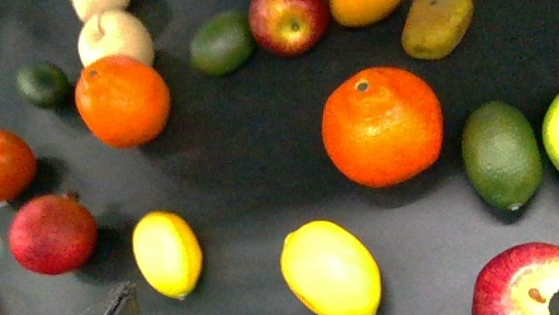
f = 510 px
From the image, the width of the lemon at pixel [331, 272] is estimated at 6.3 cm.
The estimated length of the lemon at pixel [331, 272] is 9.0 cm.
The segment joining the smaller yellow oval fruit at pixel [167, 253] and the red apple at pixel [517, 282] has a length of 28.4 cm.
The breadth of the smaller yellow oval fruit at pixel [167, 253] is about 5.7 cm.
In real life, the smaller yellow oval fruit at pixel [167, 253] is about 8.5 cm long.
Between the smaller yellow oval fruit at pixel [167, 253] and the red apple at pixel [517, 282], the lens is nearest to the red apple.
